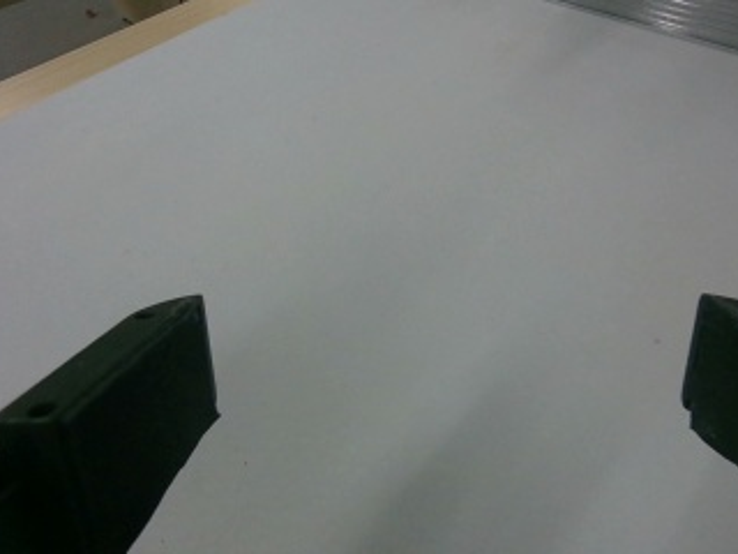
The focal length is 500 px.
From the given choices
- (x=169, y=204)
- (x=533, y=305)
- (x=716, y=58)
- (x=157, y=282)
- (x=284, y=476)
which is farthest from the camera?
(x=716, y=58)

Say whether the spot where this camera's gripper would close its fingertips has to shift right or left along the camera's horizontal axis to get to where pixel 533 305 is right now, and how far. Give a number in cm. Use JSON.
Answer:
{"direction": "right", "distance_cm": 4.5}

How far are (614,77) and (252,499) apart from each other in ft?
0.93

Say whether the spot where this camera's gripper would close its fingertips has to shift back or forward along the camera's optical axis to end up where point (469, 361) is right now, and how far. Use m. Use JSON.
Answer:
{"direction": "forward", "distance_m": 0.066}

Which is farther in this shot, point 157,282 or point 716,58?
point 716,58

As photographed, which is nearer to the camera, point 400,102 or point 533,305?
point 533,305

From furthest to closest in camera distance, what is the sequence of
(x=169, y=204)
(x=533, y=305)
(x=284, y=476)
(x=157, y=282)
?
(x=169, y=204) → (x=157, y=282) → (x=533, y=305) → (x=284, y=476)

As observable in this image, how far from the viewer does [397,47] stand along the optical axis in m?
0.32

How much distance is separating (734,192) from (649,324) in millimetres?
91

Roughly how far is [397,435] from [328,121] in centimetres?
18.2

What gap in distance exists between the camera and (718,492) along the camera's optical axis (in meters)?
0.14

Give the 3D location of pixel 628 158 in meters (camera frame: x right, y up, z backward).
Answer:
(0.128, 0.058, -0.236)

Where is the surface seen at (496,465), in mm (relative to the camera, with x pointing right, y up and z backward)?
(40, -59, -154)

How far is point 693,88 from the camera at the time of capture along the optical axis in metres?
0.27

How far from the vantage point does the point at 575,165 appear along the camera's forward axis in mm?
236

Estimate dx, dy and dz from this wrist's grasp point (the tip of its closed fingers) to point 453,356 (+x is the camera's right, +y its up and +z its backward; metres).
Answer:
(0.012, -0.022, -0.069)

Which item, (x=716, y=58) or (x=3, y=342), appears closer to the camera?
(x=3, y=342)

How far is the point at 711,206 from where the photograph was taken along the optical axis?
0.690 feet

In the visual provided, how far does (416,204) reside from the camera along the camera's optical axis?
0.755 feet

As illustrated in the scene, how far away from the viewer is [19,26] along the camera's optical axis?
1.92 meters

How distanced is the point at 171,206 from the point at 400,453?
0.16 metres

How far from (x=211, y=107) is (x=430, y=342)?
0.20 meters

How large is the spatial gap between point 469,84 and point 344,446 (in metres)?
0.22

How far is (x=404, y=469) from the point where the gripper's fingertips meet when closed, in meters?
0.07

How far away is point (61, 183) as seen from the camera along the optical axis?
0.27 m

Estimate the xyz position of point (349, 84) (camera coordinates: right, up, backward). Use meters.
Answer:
(-0.011, 0.115, -0.300)

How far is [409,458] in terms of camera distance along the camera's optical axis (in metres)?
0.16
